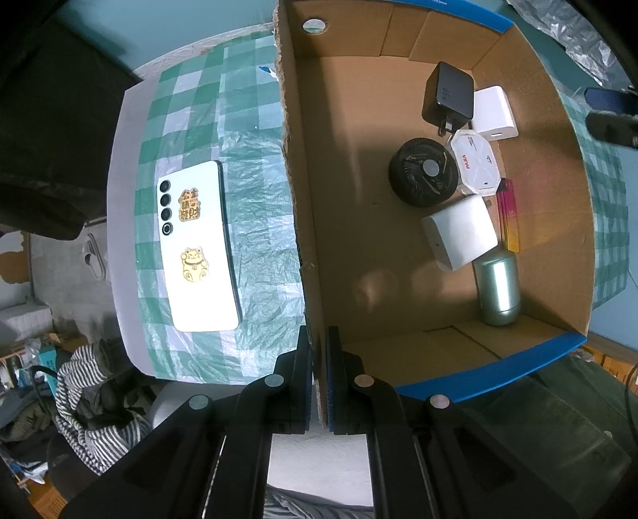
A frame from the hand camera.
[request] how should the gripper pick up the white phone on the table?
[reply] Grip it gently by its long side edges, keeping clear of the camera lenses.
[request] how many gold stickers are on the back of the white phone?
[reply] Two stickers
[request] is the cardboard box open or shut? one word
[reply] Open
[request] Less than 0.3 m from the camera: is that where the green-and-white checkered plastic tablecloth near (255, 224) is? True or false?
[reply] True
